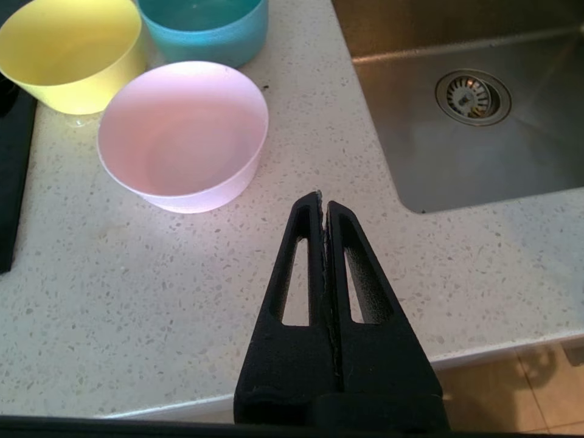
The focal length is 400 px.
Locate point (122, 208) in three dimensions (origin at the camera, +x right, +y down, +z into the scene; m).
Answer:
(-0.128, -0.008, 0.297)

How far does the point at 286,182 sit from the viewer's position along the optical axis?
0.30m

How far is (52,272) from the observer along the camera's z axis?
0.28 m

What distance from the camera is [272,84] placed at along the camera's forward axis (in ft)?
1.12

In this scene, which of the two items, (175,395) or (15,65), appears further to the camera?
(15,65)

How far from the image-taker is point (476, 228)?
11.09 inches

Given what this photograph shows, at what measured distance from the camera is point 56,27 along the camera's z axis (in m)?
0.35

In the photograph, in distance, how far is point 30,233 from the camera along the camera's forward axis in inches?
11.41

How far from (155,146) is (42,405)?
19.0cm

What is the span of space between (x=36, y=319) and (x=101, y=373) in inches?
2.48

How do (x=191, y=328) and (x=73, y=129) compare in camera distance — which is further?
(x=73, y=129)

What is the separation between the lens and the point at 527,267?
10.60 inches

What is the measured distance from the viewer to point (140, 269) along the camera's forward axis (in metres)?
0.28

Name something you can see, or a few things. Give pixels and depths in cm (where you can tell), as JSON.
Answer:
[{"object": "speckled stone counter", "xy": [134, 316], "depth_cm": 26.0}, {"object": "yellow bowl", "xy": [67, 52], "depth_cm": 35.7}, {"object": "pale pink bowl", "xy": [184, 134], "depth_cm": 31.2}, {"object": "light blue bowl", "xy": [204, 27]}]

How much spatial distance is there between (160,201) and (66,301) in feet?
0.32

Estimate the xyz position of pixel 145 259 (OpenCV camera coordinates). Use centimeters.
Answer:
(-10.4, 2.9, 27.8)

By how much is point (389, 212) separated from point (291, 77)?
0.482 feet
